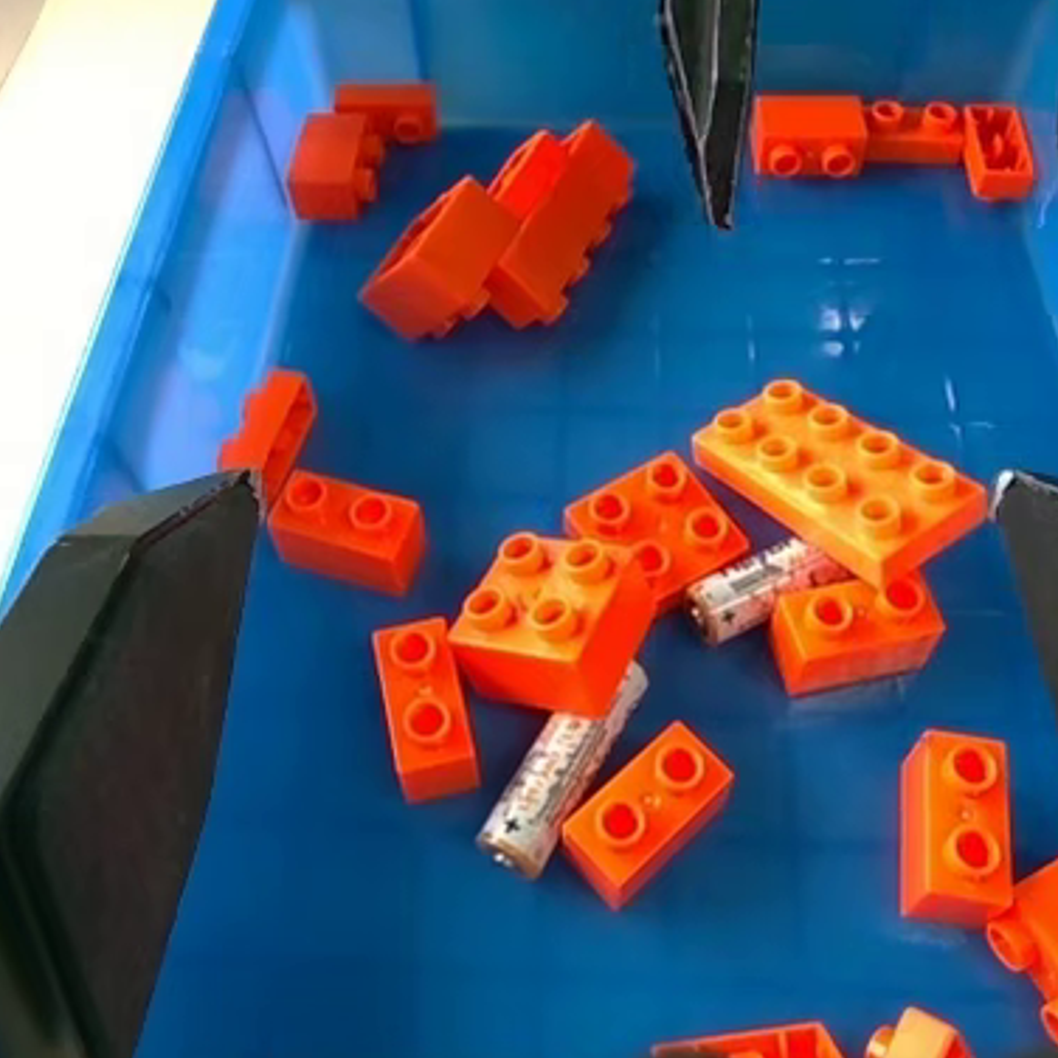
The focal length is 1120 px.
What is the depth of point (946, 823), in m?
0.193
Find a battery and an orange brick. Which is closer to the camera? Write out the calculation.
Battery: at (727, 603), depth ≈ 22.4 cm
Orange brick: at (671, 789), depth ≈ 19.6 cm
Comparison: 19.6 < 22.4
Closer: orange brick
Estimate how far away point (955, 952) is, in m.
0.196
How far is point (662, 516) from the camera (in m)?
0.239
